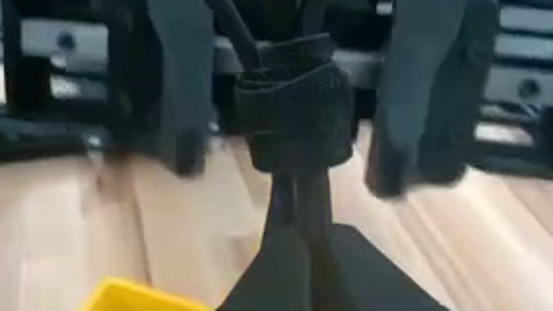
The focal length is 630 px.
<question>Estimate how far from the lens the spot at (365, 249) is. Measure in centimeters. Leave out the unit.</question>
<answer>9.5</answer>
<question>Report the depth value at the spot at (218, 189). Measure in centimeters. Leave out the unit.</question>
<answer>53.6</answer>
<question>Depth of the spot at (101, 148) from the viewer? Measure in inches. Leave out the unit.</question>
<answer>21.5</answer>
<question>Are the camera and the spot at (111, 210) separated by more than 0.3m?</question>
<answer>yes</answer>
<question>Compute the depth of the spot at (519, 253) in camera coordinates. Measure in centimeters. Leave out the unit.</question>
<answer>49.9</answer>
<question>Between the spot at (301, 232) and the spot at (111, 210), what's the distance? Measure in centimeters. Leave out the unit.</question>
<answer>42.7</answer>
